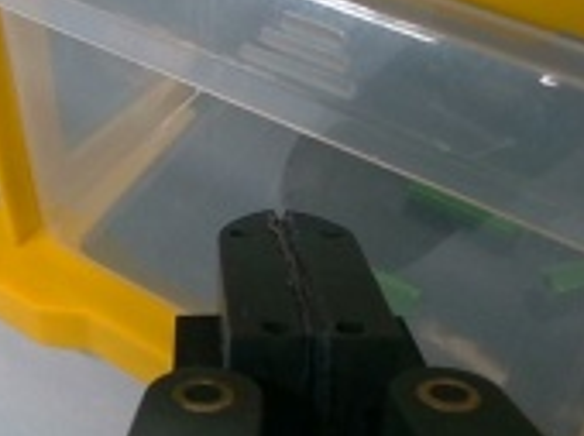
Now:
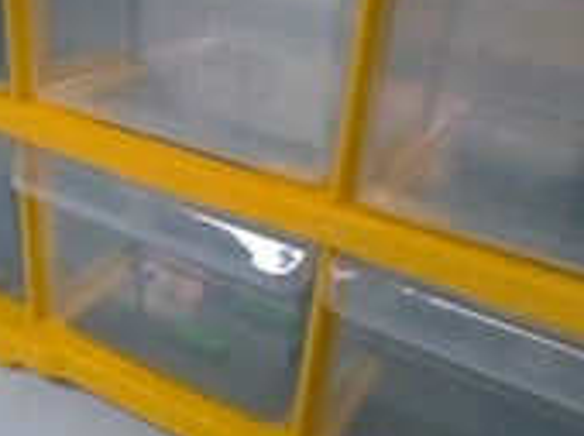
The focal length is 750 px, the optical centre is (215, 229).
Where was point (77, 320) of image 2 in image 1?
[100, 236]
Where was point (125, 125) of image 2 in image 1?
out of view
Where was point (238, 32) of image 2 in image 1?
out of view
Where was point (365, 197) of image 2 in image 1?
out of view
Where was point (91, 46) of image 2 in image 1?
out of view
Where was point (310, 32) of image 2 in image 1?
out of view
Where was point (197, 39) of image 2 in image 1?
out of view
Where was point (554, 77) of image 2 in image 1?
out of view
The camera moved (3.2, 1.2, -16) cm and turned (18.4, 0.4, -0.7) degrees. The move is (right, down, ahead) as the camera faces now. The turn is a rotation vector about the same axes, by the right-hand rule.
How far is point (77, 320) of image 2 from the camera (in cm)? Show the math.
In image 1: (100, 236)
Lens distortion: small
Corrected for the turn = (100, 236) rotated by (-18.4, -0.4, 0.7) degrees = (86, 485)
Shift in y = 485 − 320 = 165 px
Pixels from centre = 485 − 229 = 256 px
Depth = (focal length × move down − pixels from centre × move ahead) ÷ shift = (750 × 1.2 − 256 × (-16)) ÷ 165 = (900 − (-4096)) ÷ 165 = 4996 ÷ 165 = 30.3 cm
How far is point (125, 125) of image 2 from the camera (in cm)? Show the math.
In image 1: out of view, so can't triangulate
Depth ≈ 24.2 cm
